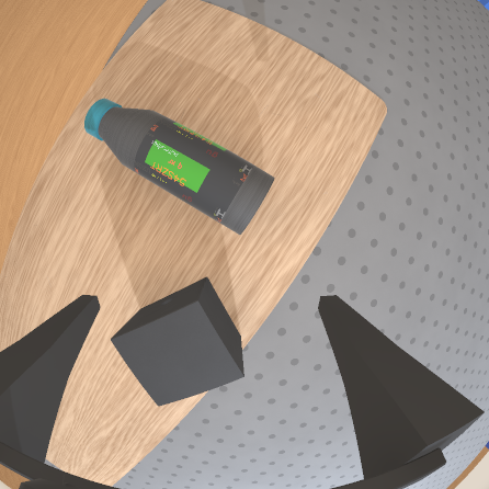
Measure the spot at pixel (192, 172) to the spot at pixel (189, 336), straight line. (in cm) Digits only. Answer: 9.3
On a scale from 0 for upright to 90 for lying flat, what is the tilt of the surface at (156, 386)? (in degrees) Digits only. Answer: 90
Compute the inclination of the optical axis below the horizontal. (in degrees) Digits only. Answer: 83
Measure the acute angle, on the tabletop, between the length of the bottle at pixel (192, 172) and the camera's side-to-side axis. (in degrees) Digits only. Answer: 31
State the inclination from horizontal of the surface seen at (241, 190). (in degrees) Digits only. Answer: 4
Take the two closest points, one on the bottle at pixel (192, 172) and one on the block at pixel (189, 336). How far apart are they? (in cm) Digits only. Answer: 4.0
